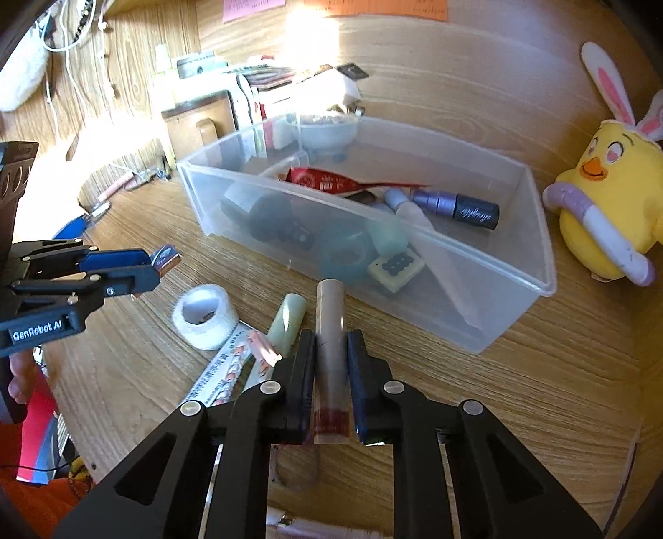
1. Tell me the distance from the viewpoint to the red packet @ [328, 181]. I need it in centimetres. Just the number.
20.4
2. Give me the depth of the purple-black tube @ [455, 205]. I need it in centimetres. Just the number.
21.0
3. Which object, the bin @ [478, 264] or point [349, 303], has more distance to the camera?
point [349, 303]
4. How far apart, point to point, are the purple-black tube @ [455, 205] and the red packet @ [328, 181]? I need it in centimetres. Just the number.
11.7
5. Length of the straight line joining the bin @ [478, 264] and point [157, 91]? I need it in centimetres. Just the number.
42.5
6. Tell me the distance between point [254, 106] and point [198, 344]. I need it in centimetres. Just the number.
30.4
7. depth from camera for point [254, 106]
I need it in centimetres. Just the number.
28.6
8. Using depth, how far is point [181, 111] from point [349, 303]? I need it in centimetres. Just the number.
27.1
